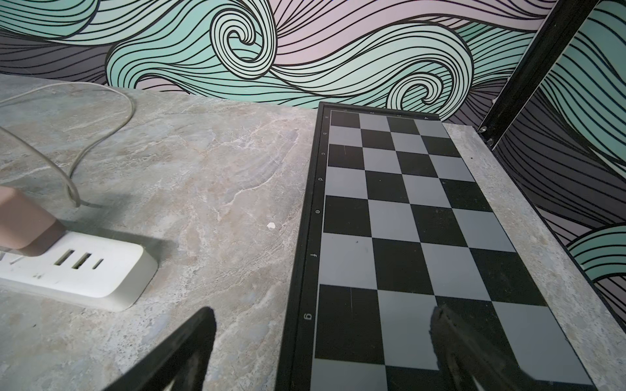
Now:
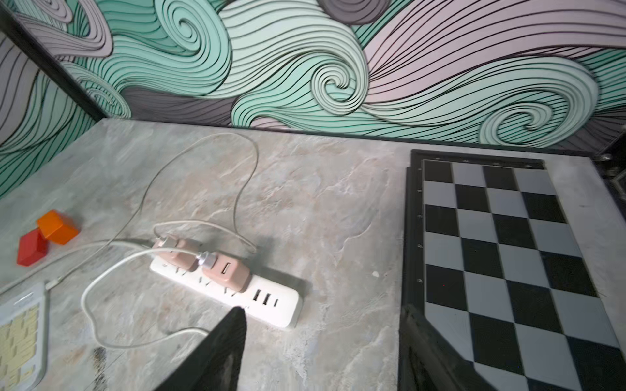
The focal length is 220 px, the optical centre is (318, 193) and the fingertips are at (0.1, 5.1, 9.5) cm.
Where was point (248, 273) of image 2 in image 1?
[53, 223]
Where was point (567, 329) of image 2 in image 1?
[469, 242]
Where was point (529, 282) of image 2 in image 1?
[432, 204]
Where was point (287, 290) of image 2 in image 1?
[124, 245]
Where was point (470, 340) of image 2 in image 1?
[374, 266]
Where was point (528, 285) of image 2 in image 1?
[431, 207]
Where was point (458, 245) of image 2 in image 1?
[362, 177]
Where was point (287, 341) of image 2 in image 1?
[114, 327]
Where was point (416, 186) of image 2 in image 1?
[321, 130]
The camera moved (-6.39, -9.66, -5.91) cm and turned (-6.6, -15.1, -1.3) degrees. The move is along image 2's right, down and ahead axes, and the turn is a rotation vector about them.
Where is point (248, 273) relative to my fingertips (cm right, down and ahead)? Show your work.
Same point in image 1: (53, 223)
Lens distortion: small
Without the rotation = (53, 223) rotated by (6.6, 15.1, 1.3) degrees = (164, 190)
Parallax in x = 164 - 248 = -84 px
Pixels from centre = 164 - 318 = -154 px
Depth = (focal length * move right - pixels from centre * move ahead) / parallax = (220 * (-6.39) - (-154) * (-5.91)) / (-84) = (-1405.8 - 910.14) / (-84) = -2315.94 / (-84) = 27.6 cm
Right of the camera ≈ -8.8 cm
Down from the camera ≈ 9.4 cm
Offset = (right, down, depth) - fingertips = (-8.8, 9.4, 27.6) - (0.1, 5.1, 9.5) = (-8.9, 4.3, 18.1) cm
Between the fingers? no
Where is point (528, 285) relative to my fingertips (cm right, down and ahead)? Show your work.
Same point in image 1: (431, 207)
Lens distortion: small
Without the rotation = (431, 207) rotated by (6.6, 15.1, 1.3) degrees = (518, 186)
Parallax in y = 186 - 285 = -99 px
Pixels from centre = 186 - 193 = -7 px
Depth = (focal length * move down - pixels from centre * move ahead) / parallax = (220 * (-9.66) - (-7) * (-5.91)) / (-99) = (-2125.2 - 41.37) / (-99) = -2166.57 / (-99) = 21.9 cm
Right of the camera ≈ 20.9 cm
Down from the camera ≈ 8.7 cm
Offset = (right, down, depth) - fingertips = (20.9, 8.7, 21.9) - (0.1, 5.1, 9.5) = (20.8, 3.6, 12.4) cm
Between the fingers? no
